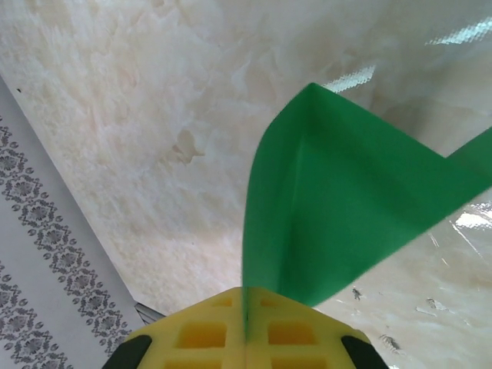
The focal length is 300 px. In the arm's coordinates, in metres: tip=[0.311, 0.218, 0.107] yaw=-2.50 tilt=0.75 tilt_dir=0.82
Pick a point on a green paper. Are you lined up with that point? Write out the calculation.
Green paper: at (344, 188)
Where the gripper would land if lowered vertically: (368, 188)
Error right in the picture ≈ -0.012 m
Error up in the picture ≈ -0.004 m
Picture right, in the arm's axes = (cos(yaw), sin(yaw)) = (cos(-2.50), sin(-2.50)) = (-0.801, -0.598)
Picture up, in the arm's axes = (-sin(yaw), cos(yaw)) = (0.598, -0.801)
Move = error right × picture right + error up × picture up = -0.012 × (-0.801, -0.598) + (-0.004) × (0.598, -0.801) = (0.007, 0.010) m
New position = tip + move = (0.311, 0.218) + (0.007, 0.010) = (0.318, 0.228) m
Length of the move = √(0.007² + 0.010²) = 0.012 m
Lined up (within 0.02 m)? 0.012 < 0.02, so yes
